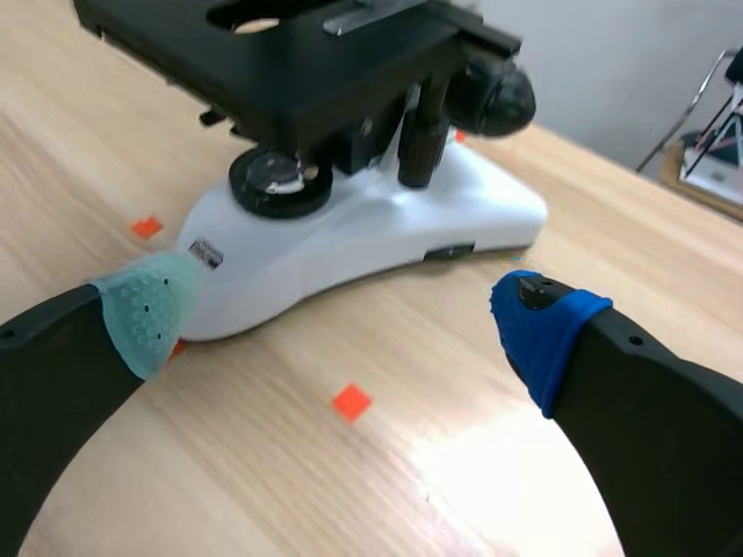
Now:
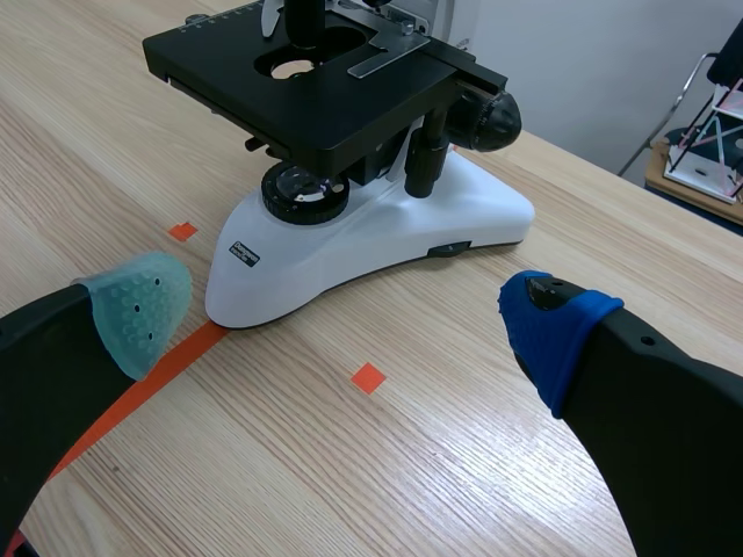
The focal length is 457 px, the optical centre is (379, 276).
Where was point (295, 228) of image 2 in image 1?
[268, 222]
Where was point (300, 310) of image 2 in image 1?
[274, 320]
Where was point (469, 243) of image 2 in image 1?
[473, 245]
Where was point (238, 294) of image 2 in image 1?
[197, 300]
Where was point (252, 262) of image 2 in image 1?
[215, 263]
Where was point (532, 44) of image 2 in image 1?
[540, 43]
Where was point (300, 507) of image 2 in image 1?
out of view
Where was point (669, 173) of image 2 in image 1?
[684, 178]
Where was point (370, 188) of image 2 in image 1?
[358, 179]
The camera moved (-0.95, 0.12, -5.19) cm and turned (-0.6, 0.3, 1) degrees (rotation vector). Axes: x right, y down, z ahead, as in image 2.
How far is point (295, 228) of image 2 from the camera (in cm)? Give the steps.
Match in image 1: (268, 222)
Lens distortion: small
Corrected for the turn = (268, 222) rotated by (0.6, -0.3, -1) degrees = (264, 219)
Parallax in x = 264 - 295 = -31 px
Pixels from centre = 264 - 379 = -115 px
Depth = (focal length * move right - pixels from centre * move ahead) / parallax = (457 * (-0.95) - (-115) * (-5.19)) / (-31) = (-434.15 - 596.85) / (-31) = -1031 / (-31) = 33.3 cm
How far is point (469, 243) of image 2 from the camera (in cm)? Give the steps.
Match in image 1: (473, 245)
Lens distortion: small
Corrected for the turn = (473, 245) rotated by (0.6, -0.3, -1) degrees = (470, 239)
Parallax in y = 239 - 243 = -4 px, too small to triangulate
Estimated depth: about 40.9 cm
